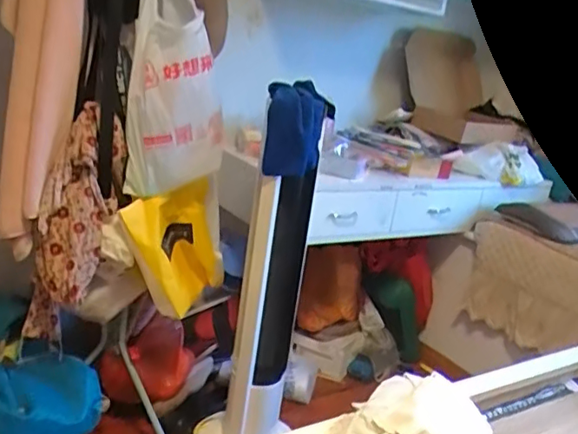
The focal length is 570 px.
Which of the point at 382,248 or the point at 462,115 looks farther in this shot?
the point at 462,115

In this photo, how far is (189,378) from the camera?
1714 millimetres

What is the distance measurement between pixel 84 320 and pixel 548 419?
1.166 metres

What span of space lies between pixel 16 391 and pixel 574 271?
1.646 meters

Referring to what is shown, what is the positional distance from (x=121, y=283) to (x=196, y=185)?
1.047 feet

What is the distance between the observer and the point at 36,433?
4.426ft

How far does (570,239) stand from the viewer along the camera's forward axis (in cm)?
189.0

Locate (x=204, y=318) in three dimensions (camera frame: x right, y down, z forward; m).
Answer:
(-0.284, 0.340, 1.918)

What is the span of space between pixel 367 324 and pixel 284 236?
84.9 centimetres

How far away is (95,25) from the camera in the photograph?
1263 millimetres

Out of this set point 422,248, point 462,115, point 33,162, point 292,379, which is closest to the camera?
point 33,162

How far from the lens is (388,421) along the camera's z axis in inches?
39.56

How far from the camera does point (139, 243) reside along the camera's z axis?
142.4 cm

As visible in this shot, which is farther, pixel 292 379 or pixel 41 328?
pixel 292 379

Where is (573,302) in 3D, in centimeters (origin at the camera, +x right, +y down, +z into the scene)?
(88.5, 26.6, 177.9)

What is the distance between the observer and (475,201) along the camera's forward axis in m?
1.956

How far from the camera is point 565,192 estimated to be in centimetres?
239.8

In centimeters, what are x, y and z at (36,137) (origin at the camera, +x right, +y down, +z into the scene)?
(-55.2, -17.4, 125.0)

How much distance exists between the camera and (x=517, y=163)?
2192 mm

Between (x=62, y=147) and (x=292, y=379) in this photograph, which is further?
(x=292, y=379)

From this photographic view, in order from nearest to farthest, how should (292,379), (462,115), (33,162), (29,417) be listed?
(33,162), (29,417), (292,379), (462,115)

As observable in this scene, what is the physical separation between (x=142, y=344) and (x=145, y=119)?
0.704 m

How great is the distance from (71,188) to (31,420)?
55.6 cm
